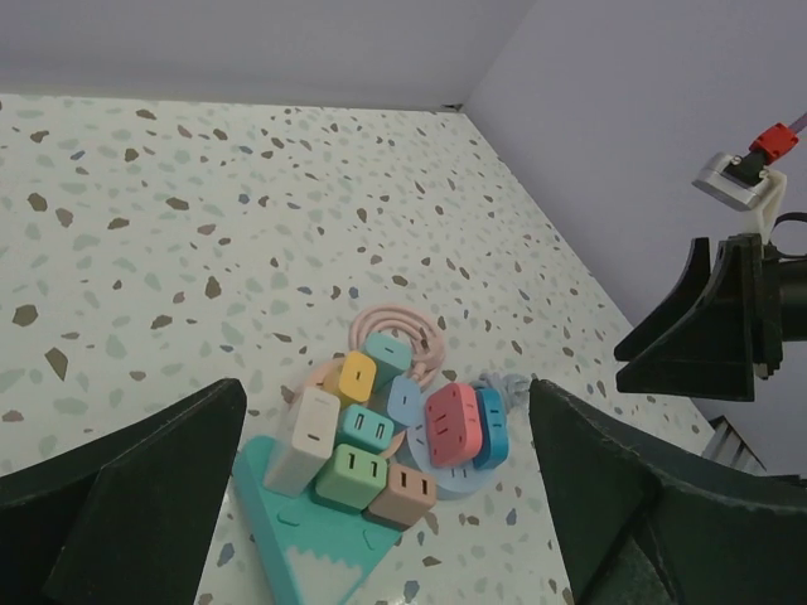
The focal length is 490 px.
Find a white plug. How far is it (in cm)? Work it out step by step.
Pixel: (304, 444)
Endpoints: (283, 494), (327, 393)
Span in the image = √((327 − 283)² + (494 − 393)²) = 110 px
True span ≈ 7.5 cm
Distance = focal length × true span / span in the image = 490 × 7.5 / 110 = 33.4 cm
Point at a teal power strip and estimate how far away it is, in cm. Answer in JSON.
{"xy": [318, 548], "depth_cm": 33.0}
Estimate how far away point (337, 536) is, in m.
0.343
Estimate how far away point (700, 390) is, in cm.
31.8
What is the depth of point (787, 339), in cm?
32.2
